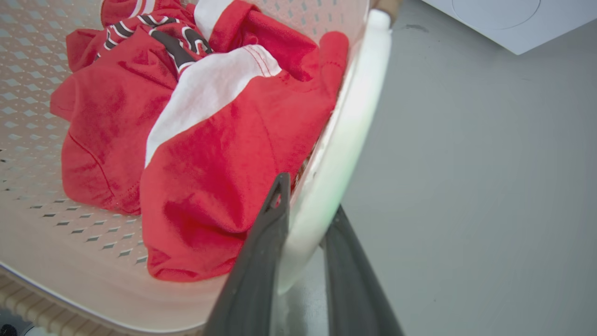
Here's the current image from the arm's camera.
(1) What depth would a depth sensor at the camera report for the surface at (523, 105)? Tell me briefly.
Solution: The camera is 43.7 cm from the surface at (523, 105).
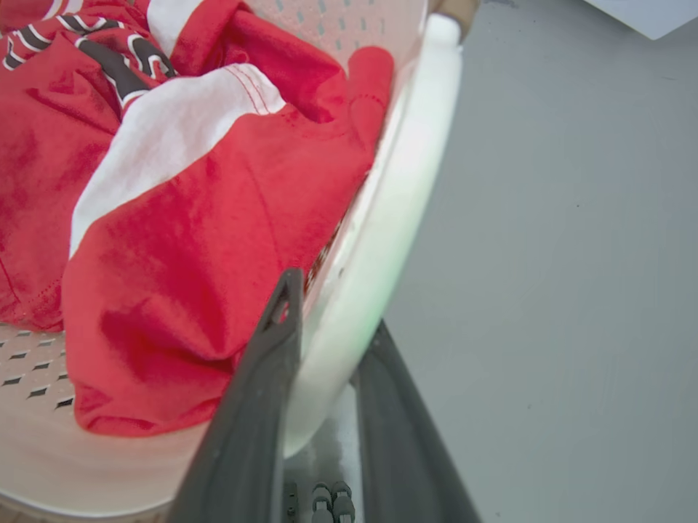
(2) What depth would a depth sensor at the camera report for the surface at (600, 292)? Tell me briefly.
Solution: The camera is 40.9 cm from the surface at (600, 292).
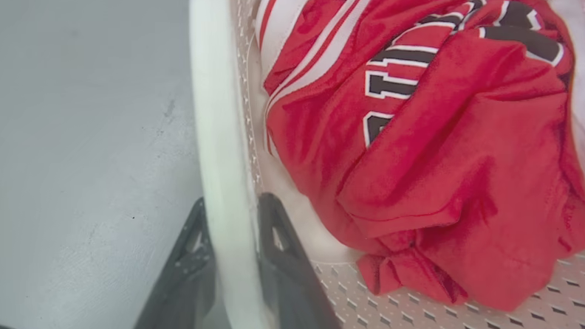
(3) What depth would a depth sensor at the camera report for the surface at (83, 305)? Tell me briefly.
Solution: The camera is 26.6 cm from the surface at (83, 305).
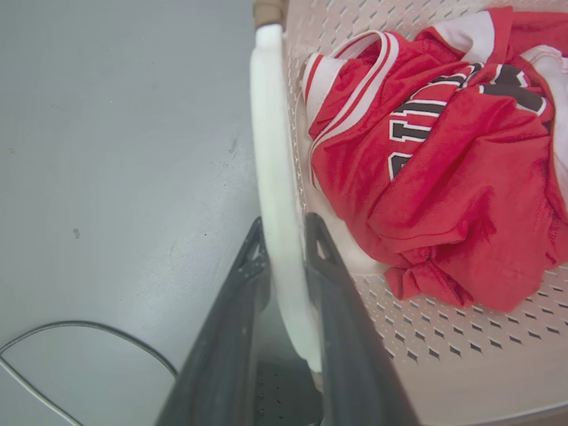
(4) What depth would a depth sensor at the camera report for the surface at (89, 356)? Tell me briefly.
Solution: The camera is 30.6 cm from the surface at (89, 356).
